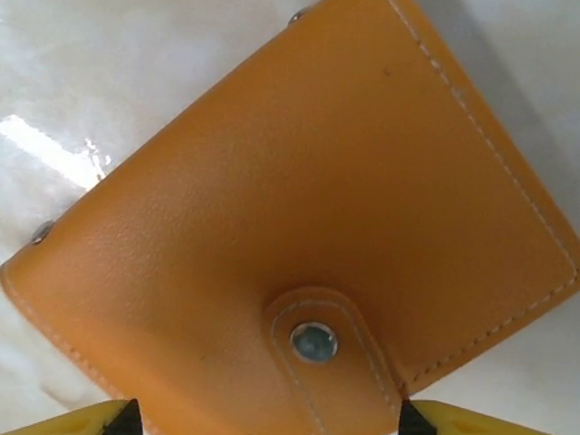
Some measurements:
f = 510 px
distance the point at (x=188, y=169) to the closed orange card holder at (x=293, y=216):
2.2 centimetres.
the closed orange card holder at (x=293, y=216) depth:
9.8 centimetres.
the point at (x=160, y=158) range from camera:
9.8 centimetres.
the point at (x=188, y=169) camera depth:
9.7 centimetres.
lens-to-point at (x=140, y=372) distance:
11.3 centimetres.
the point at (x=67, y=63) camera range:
10.9 centimetres.
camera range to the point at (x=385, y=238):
9.8 centimetres.
